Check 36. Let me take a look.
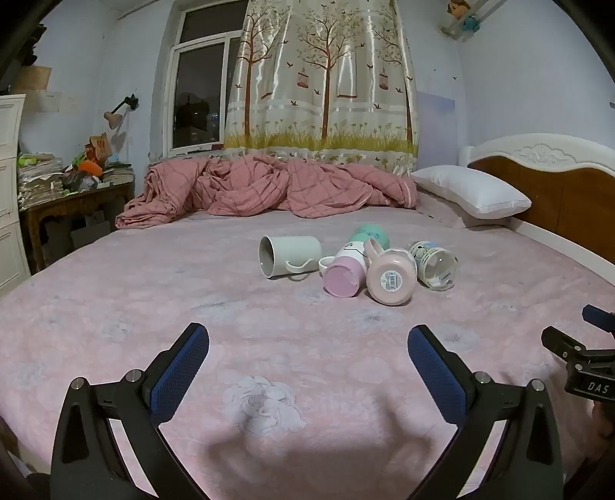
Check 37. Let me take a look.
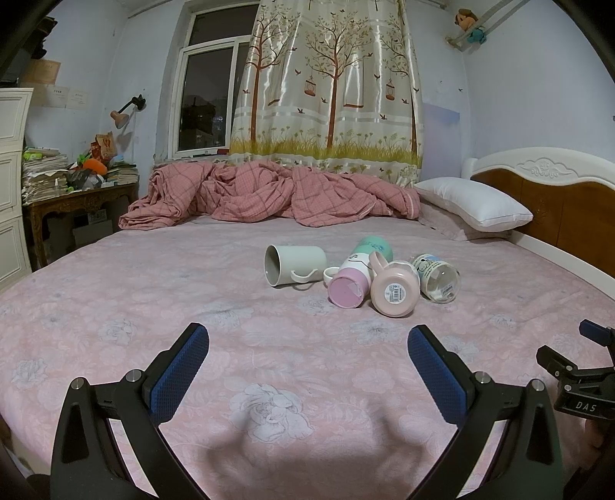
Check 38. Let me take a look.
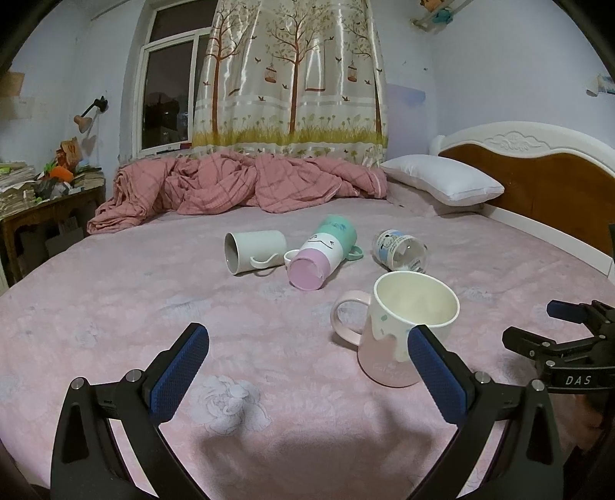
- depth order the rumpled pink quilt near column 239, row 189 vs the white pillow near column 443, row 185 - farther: The rumpled pink quilt.
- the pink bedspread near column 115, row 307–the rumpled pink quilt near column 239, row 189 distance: 32.5 inches.
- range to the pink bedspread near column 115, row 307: 11.9 inches.
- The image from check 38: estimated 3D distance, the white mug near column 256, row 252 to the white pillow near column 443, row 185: 33.0 inches.
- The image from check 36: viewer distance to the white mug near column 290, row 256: 17.6 inches.
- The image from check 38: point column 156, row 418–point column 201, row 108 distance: 59.3 inches.
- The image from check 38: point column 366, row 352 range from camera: 8.2 inches.
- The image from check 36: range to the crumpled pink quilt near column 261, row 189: 41.2 inches.
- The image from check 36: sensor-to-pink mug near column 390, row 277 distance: 13.9 inches.
